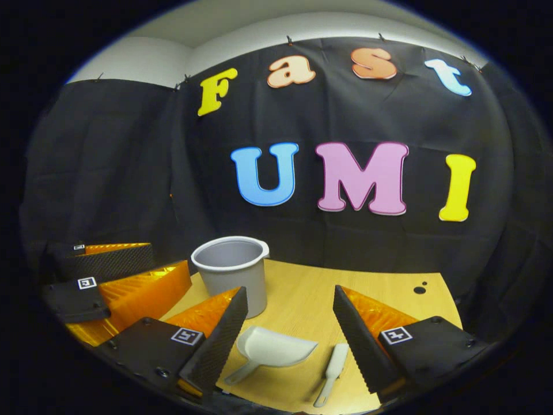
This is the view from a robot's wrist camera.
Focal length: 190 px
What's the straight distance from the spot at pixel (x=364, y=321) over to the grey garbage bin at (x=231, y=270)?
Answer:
About 374 millimetres.
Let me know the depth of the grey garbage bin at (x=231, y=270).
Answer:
About 408 millimetres.
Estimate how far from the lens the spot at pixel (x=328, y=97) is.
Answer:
About 600 millimetres.
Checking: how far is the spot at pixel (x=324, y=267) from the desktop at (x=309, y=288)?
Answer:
About 202 millimetres.
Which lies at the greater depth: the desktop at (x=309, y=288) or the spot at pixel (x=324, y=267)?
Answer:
The spot at pixel (x=324, y=267).
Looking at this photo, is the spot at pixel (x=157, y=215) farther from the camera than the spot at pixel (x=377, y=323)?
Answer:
Yes.
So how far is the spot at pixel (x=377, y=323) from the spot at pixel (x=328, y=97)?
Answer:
About 802 millimetres.
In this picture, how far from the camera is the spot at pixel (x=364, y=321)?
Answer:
About 83 millimetres.
